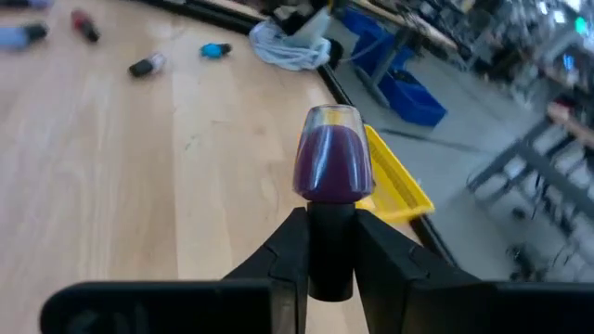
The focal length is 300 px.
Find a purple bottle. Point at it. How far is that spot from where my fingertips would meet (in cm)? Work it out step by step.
Where the fingertips would meet: pixel (327, 220), depth: about 10.9 cm
Purple bottle: pixel (332, 179), depth: about 9.0 cm
Forward = object depth - fingertip depth = 9.0 - 10.9 = -1.9 cm
Right of the fingertips: about 0.0 cm
Down from the fingertips: about -1.5 cm
Straight-line distance = sqrt(forward^2 + right^2 + down^2) = sqrt((-1.9)^2 + 0.0^2 + (-1.5)^2) = 2.4 cm
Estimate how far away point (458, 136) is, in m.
3.347
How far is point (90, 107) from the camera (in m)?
0.320
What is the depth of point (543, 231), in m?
2.535
